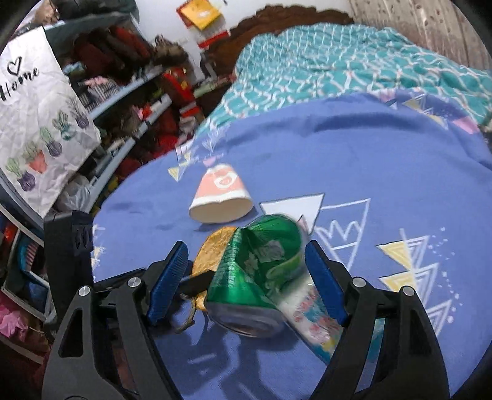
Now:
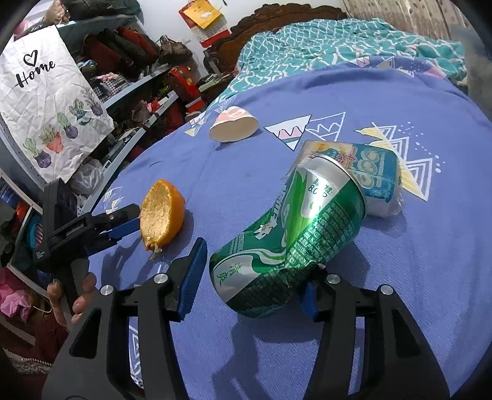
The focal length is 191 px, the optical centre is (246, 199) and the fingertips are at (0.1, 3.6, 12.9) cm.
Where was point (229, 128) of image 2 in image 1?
[213, 210]
